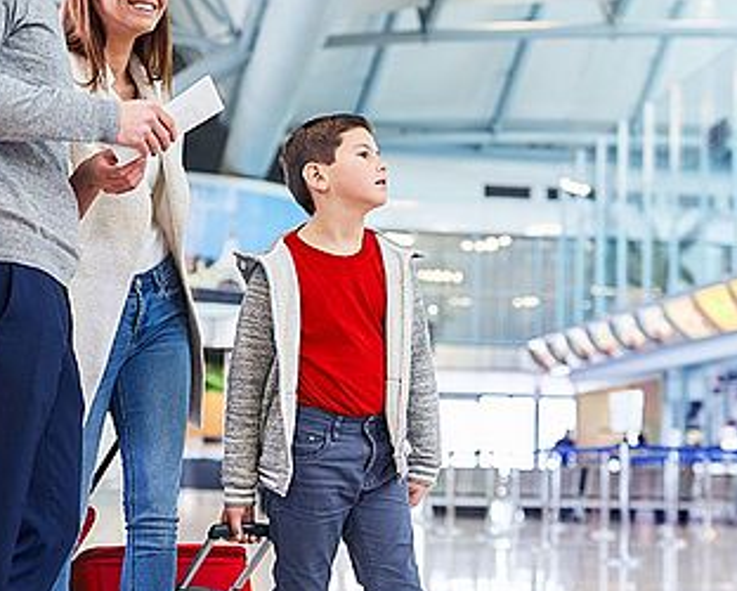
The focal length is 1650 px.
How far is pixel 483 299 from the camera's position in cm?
4015

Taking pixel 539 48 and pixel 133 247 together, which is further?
pixel 539 48

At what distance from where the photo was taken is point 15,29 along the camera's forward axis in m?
3.19

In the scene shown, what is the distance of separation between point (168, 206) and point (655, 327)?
24863 millimetres

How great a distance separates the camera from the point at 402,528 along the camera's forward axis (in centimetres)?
372

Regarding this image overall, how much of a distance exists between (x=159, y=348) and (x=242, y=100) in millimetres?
24884

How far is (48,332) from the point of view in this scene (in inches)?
121

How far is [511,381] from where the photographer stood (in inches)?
1560

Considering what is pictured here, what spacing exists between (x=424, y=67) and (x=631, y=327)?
29.6 ft

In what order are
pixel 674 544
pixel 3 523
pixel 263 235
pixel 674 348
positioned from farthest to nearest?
pixel 263 235
pixel 674 348
pixel 674 544
pixel 3 523

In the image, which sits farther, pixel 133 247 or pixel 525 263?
pixel 525 263

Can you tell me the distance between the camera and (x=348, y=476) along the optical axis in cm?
363

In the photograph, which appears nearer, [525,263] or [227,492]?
[227,492]

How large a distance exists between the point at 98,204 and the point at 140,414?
19.5 inches

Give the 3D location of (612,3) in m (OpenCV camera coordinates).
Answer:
(4.50, -5.37, 30.75)

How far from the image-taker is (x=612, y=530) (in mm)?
22945

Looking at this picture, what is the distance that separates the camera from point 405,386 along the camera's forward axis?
369cm

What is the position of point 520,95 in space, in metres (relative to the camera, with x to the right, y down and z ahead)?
(3.41, -4.47, 37.30)

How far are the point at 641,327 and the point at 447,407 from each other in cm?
1063

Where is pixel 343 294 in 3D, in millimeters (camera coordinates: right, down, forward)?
(-56, -2, 3727)

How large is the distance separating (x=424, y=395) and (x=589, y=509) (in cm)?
2575

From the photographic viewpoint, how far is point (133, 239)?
3.60 meters

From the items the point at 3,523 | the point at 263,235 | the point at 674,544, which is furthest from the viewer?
the point at 263,235
